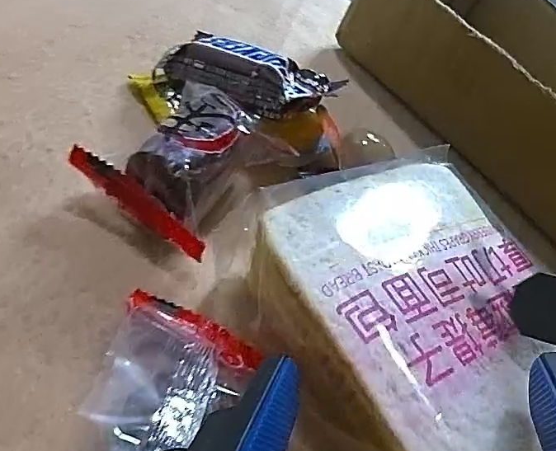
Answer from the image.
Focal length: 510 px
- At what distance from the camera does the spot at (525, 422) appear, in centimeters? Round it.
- The camera is 11 centimeters from the spot at (525, 422).
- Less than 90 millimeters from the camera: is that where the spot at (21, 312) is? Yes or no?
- No.
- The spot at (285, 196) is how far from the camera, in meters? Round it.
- 0.14 meters, roughly.
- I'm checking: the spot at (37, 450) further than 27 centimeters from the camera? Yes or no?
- No.
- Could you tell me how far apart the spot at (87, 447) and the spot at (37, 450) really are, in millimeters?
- About 14 millimeters.
